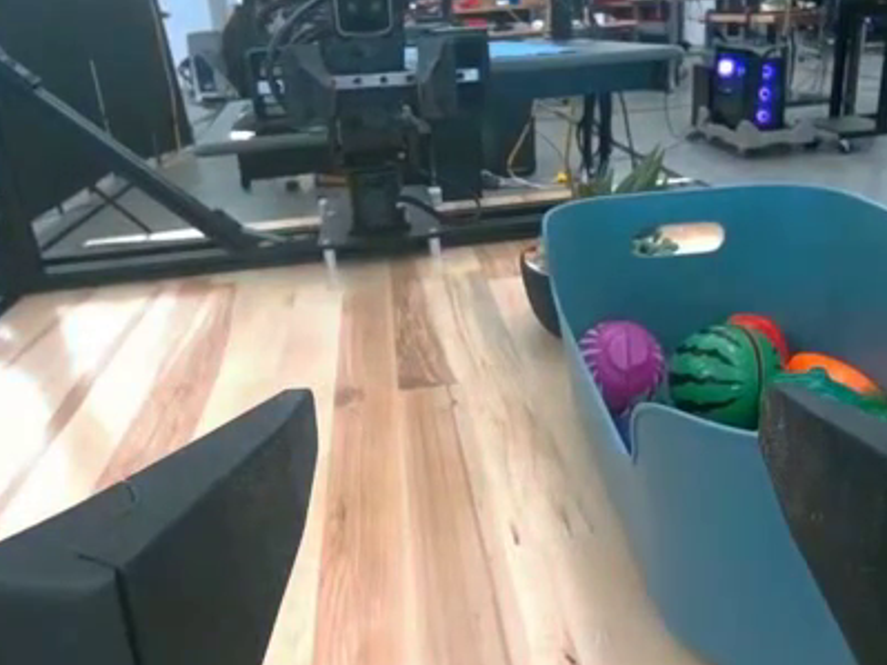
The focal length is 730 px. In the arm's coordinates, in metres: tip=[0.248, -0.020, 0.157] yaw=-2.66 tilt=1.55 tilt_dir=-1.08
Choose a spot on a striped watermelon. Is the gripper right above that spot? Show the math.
Striped watermelon: pixel (723, 365)
Going straight down, the gripper lands: below the image
Gap right in the image ≈ 0.118 m
Gap up in the image ≈ 0.246 m
Image right, in the arm's axes = (cos(yaw), sin(yaw)) = (cos(-2.66), sin(-2.66)) = (-0.886, -0.463)
Image up, in the arm's axes = (-sin(yaw), cos(yaw)) = (0.463, -0.886)
Move = gap right × image right + gap up × image up = 0.118 × (-0.886, -0.463) + 0.246 × (0.463, -0.886) = (0.009, -0.273) m
Target = tip + move = (0.248, -0.020) + (0.009, -0.273) = (0.257, -0.293) m
Distance to move = √(0.009² + (-0.273)²) = 0.273 m
Lined up (within 0.02 m)? 0.273 ≥ 0.02, so no
